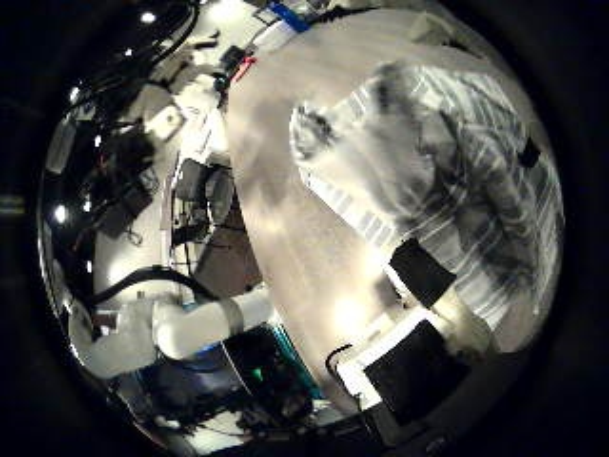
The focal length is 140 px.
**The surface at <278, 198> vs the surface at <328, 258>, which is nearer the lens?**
It looks like the surface at <328, 258> is nearer.

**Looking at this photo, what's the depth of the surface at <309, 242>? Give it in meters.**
Depth: 0.233 m.

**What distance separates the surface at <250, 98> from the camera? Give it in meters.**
Roughly 0.422 m.

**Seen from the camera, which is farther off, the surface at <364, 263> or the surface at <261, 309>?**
The surface at <261, 309> is the farther one.

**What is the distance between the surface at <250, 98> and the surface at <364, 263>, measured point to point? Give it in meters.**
It comes to 0.655 m.

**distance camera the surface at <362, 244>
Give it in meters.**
0.182 m, roughly.

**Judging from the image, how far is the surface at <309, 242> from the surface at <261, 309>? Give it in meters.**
approx 0.251 m

